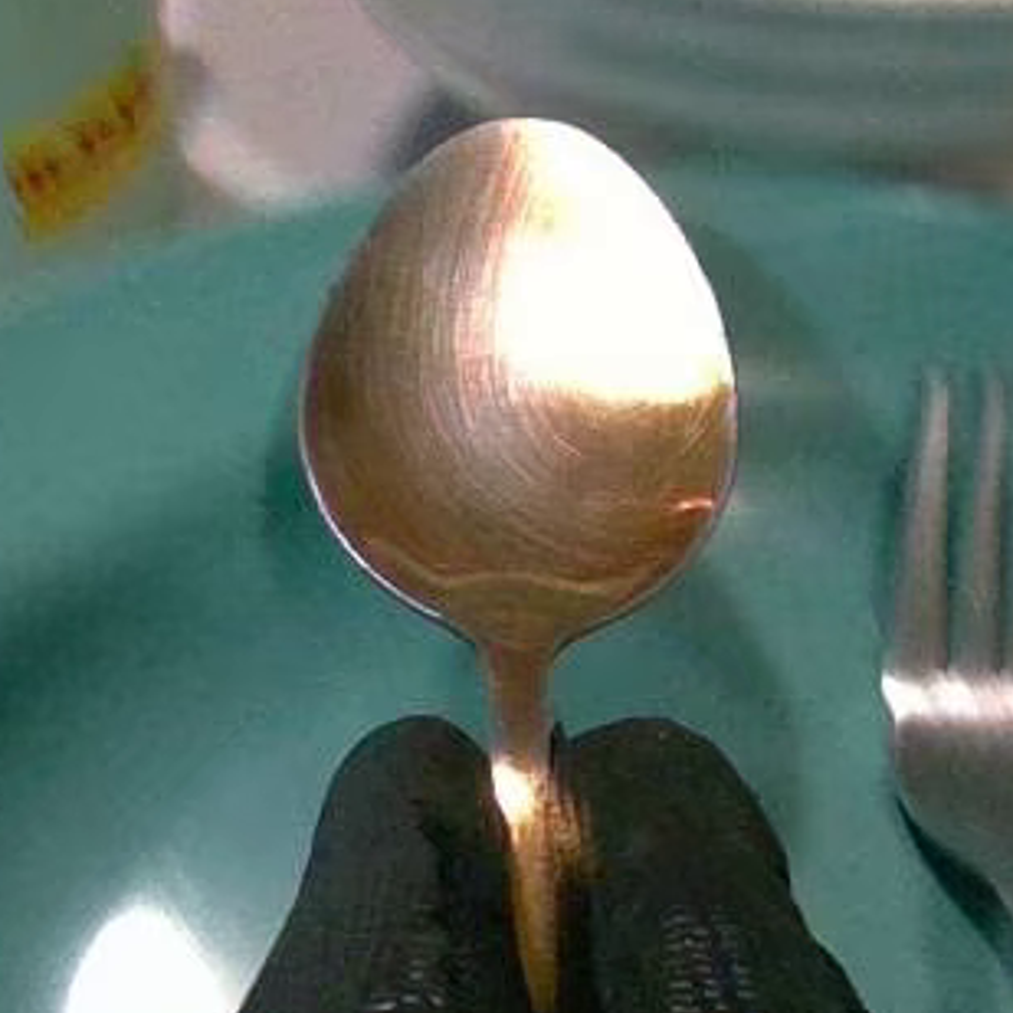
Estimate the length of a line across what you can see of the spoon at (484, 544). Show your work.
True size ≈ 3.2 cm
Edge pixels: (309, 485), (644, 599)
Size in the image = sqrt((644 - 309)^2 + (599 - 485)^2) = 354 px
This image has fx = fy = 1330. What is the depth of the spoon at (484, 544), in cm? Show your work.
Depth = focal length * true size / size in the image = 1330 * 3.2 / 354 = 12.0 cm
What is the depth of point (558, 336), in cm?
12.1
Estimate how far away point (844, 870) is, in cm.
13.0
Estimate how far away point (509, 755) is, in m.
0.11
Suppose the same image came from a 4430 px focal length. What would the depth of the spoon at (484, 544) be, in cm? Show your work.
Depth = focal length * true size / size in the image = 4430 * 3.2 / 354 = 40.0 cm
